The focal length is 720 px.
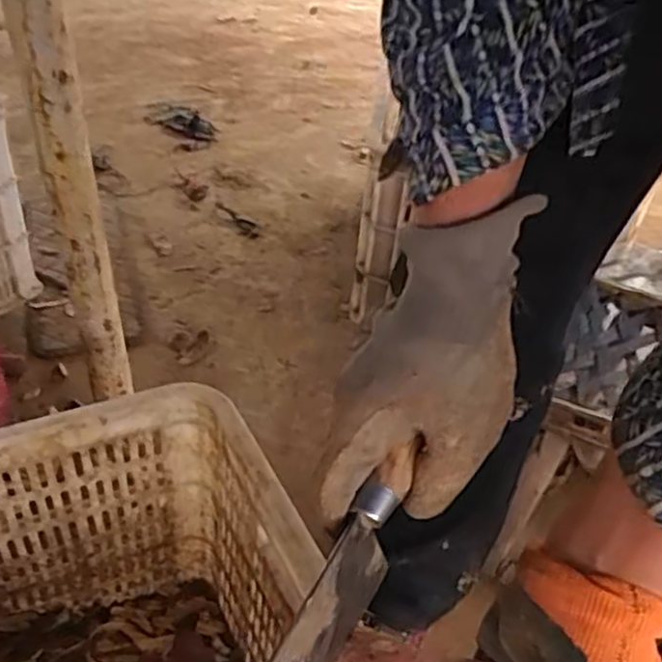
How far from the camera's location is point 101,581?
664 millimetres

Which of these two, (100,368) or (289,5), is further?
(289,5)

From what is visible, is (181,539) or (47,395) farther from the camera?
(47,395)

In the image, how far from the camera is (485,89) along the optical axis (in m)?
0.332

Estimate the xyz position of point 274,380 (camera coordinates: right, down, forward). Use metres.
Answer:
(-0.081, 0.071, 1.019)

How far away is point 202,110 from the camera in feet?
5.748

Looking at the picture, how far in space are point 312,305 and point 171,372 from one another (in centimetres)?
26.2

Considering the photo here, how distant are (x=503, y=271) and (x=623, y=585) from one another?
141mm

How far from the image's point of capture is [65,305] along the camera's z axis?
1.108 m

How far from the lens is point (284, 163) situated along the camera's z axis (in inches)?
62.02

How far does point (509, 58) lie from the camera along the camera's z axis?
1.088 ft

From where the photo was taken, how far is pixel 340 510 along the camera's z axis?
1.141ft

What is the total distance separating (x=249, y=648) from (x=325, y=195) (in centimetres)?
96.6

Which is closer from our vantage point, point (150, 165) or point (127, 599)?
point (127, 599)

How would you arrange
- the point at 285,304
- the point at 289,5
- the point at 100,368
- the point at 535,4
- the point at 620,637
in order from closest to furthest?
1. the point at 620,637
2. the point at 535,4
3. the point at 100,368
4. the point at 285,304
5. the point at 289,5

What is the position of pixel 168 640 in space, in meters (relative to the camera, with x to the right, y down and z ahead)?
(-0.159, 0.307, 0.662)

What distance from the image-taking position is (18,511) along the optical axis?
0.559 meters

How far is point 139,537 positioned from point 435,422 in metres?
0.418

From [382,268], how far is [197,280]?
0.358 meters

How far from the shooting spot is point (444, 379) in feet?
1.097

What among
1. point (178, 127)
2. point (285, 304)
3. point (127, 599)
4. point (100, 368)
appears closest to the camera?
point (127, 599)

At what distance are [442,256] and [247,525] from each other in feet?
0.987

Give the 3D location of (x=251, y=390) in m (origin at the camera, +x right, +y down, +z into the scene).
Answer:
(-0.112, 0.083, 0.998)
